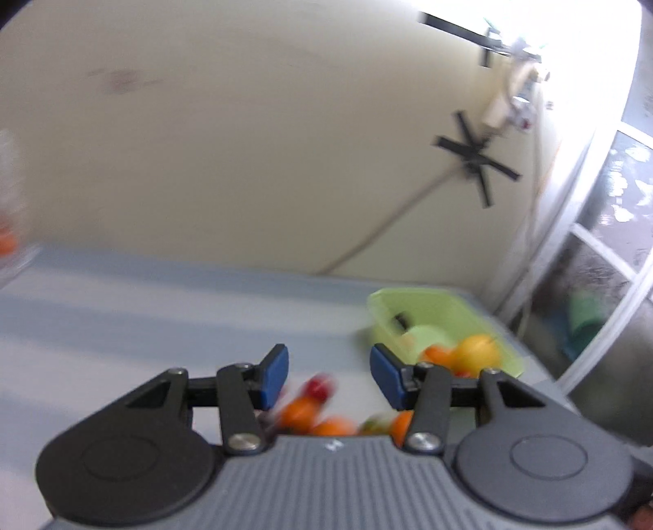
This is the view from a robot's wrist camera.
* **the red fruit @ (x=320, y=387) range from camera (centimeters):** 24.1
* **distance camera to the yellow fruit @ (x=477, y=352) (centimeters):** 31.2
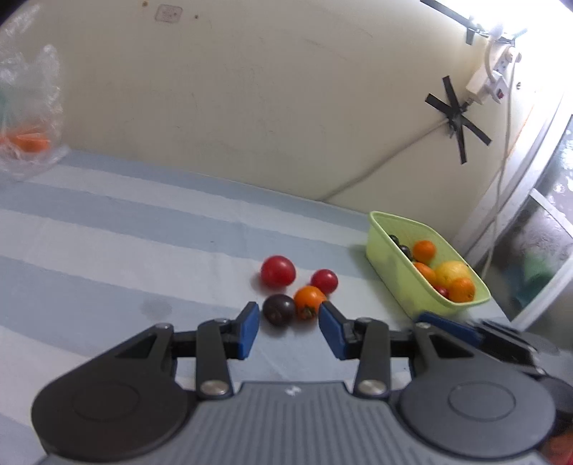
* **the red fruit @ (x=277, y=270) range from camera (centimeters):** 21.9
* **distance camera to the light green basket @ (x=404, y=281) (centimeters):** 27.3
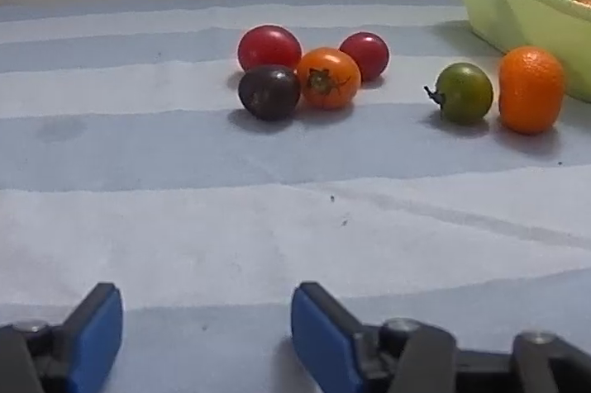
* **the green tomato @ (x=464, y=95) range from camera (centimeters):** 25.0
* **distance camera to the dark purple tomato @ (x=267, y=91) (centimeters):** 25.8
